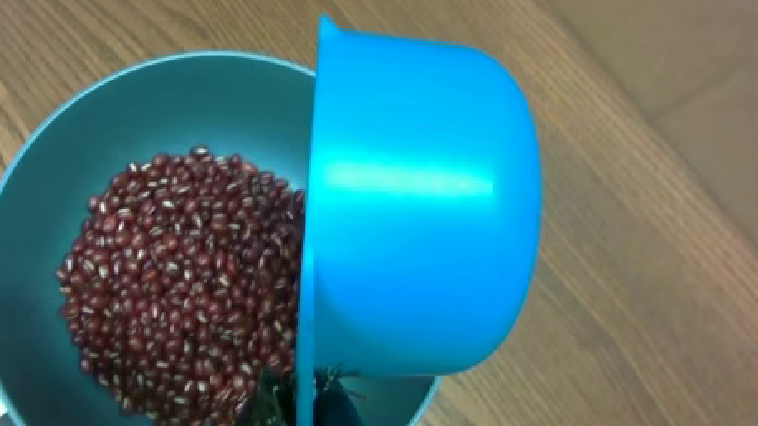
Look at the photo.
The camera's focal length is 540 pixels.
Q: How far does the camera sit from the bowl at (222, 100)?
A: Depth: 23.2 cm.
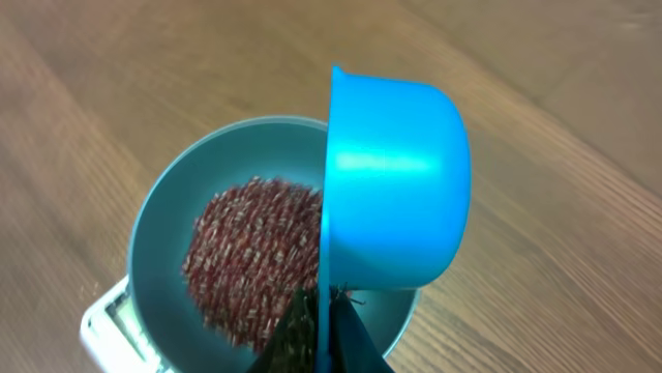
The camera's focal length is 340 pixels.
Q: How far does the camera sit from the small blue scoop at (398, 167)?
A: Depth: 9.7 cm.
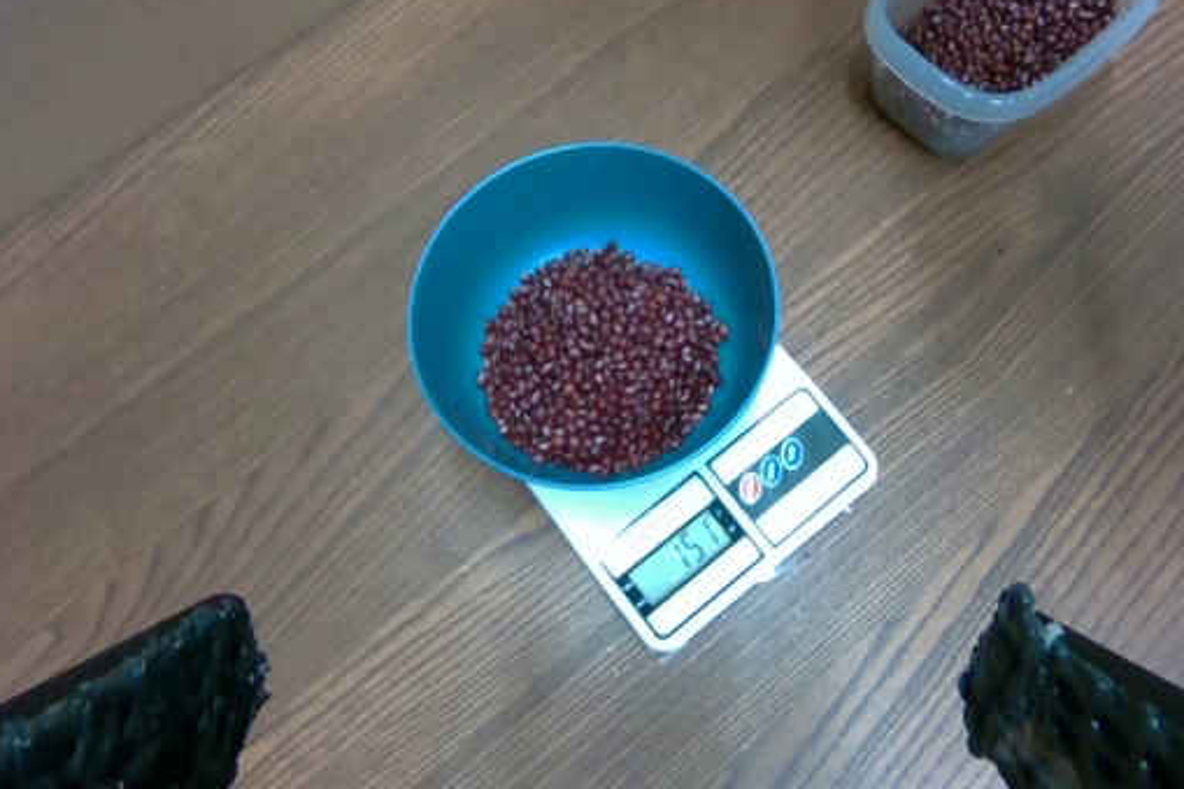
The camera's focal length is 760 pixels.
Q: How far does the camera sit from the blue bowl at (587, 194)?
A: Depth: 39.0 cm.
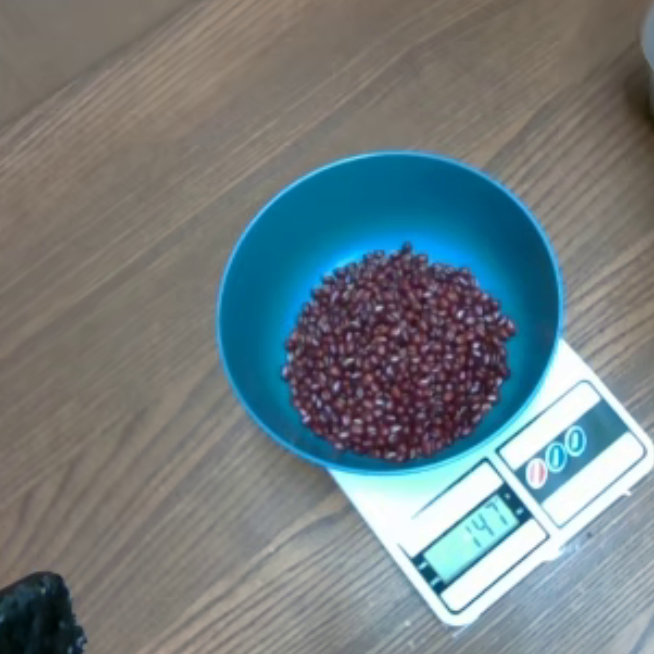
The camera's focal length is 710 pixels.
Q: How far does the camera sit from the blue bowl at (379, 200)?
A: Depth: 39.1 cm.
